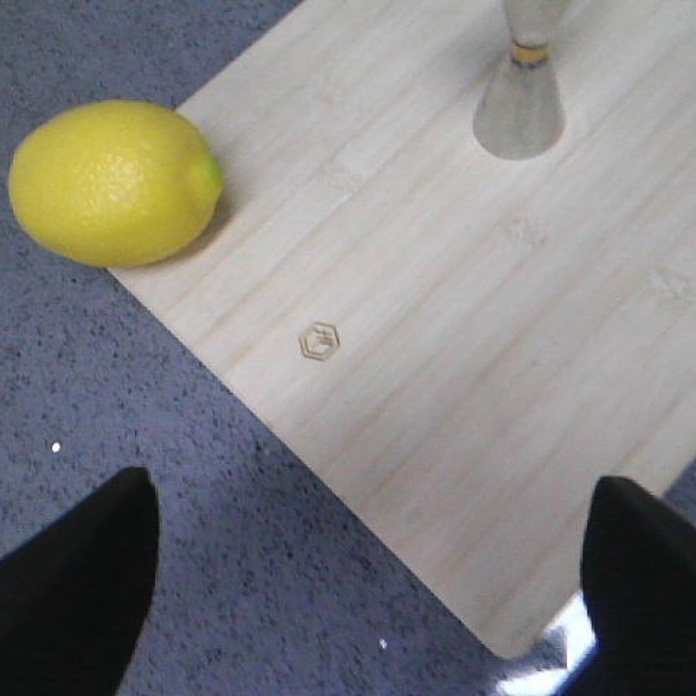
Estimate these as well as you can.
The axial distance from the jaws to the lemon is 16.8 centimeters.
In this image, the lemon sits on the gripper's left.
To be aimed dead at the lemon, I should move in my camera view up.
